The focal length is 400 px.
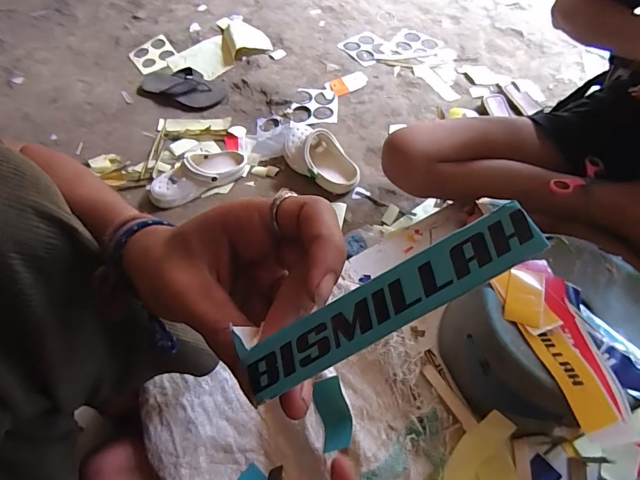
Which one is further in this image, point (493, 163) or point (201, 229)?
point (493, 163)

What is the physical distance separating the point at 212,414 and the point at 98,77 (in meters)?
1.177

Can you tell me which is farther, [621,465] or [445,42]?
[445,42]

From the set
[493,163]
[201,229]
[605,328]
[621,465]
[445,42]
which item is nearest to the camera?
[201,229]

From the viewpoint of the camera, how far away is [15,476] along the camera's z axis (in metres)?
0.321

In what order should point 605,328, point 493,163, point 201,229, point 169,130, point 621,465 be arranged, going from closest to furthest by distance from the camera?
point 201,229 → point 605,328 → point 621,465 → point 493,163 → point 169,130

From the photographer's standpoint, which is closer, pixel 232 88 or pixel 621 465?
pixel 621 465

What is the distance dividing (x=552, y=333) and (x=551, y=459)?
0.677ft

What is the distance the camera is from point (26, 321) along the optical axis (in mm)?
239

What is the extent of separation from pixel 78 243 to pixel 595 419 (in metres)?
0.509

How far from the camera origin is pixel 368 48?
123.9 centimetres

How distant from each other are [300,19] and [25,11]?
957mm

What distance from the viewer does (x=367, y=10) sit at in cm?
136.3

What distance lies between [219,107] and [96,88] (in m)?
0.395

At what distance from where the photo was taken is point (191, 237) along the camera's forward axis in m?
0.202

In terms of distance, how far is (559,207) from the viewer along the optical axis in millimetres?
693

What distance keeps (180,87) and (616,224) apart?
1.095 m

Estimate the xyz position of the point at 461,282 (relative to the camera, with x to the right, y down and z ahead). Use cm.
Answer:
(4.7, 1.4, 13.4)

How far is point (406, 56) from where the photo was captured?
1.215 m

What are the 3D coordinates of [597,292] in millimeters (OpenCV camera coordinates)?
(352, 67, 510)

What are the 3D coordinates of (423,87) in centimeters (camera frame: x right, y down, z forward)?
(29.4, -43.6, 114.4)

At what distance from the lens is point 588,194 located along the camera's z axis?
67.4 centimetres

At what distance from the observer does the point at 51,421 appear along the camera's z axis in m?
0.335
